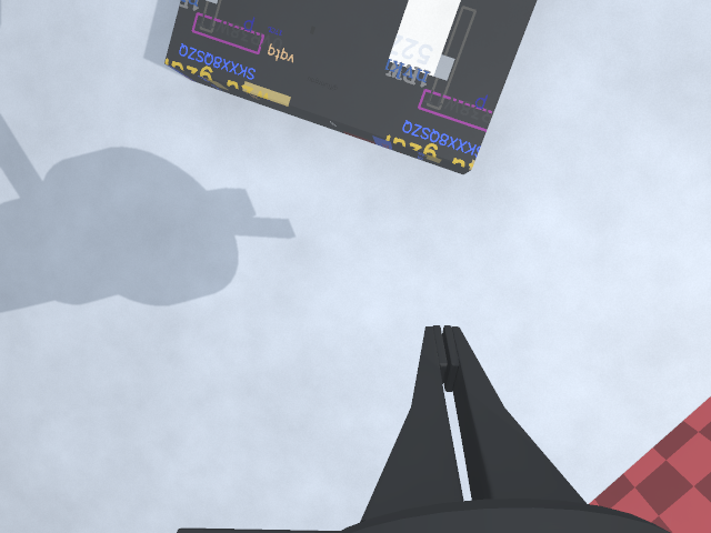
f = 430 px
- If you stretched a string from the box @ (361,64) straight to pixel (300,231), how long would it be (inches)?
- 3.8 inches.
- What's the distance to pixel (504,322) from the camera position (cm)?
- 24.7 centimeters.
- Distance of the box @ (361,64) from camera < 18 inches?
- Yes.
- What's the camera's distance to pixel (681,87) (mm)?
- 222 millimeters.
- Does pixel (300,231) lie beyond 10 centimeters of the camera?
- Yes.
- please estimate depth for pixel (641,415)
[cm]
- 24.5 centimeters.
